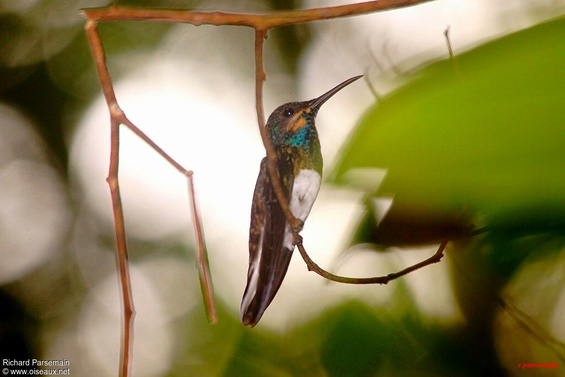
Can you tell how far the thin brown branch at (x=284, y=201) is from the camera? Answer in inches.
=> 8
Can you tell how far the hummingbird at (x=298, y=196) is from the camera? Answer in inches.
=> 9
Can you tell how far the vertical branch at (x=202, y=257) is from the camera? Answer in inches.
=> 8
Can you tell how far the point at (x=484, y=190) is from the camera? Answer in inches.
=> 4
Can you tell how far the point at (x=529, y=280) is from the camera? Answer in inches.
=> 9
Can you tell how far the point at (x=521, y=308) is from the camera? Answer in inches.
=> 9
